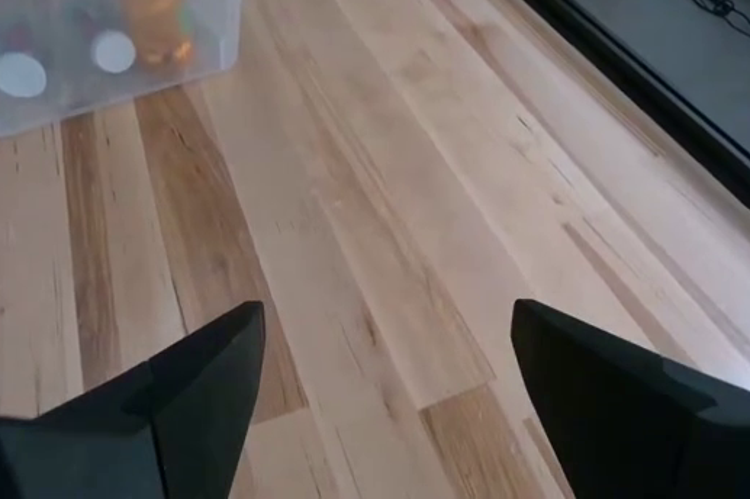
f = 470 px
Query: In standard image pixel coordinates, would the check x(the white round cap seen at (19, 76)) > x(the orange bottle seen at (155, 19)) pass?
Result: no
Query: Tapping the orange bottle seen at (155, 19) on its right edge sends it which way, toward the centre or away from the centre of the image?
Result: away from the centre
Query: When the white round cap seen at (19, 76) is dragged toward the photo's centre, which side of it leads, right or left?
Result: right
